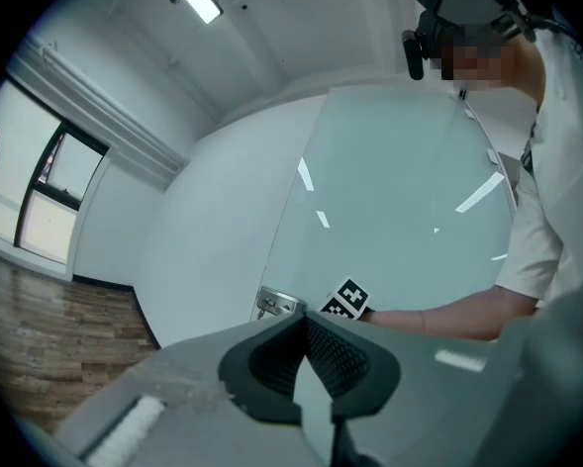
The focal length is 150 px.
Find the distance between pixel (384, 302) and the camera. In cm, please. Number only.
33.6
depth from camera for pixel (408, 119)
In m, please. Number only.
0.461
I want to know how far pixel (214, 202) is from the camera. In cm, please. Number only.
88.2
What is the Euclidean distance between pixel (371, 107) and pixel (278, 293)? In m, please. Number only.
0.944
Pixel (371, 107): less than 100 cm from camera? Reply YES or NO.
YES
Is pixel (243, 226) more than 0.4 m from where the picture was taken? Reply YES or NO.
YES
